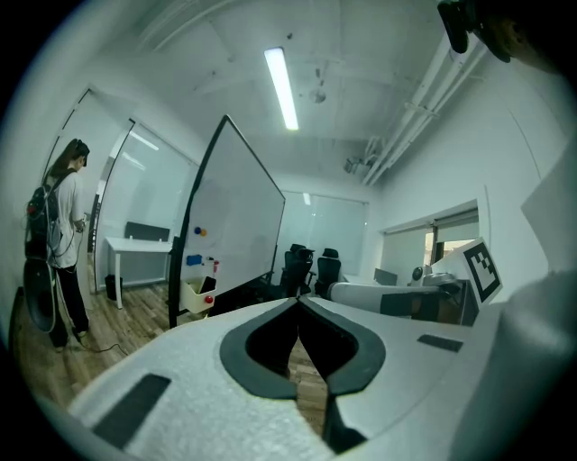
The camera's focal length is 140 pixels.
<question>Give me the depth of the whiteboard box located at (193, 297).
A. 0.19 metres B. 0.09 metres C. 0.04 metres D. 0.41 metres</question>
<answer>D</answer>
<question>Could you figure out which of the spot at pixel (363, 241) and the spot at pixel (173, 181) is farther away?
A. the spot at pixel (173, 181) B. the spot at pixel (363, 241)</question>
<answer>B</answer>
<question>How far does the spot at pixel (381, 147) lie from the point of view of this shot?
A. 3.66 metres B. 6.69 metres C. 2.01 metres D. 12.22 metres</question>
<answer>C</answer>
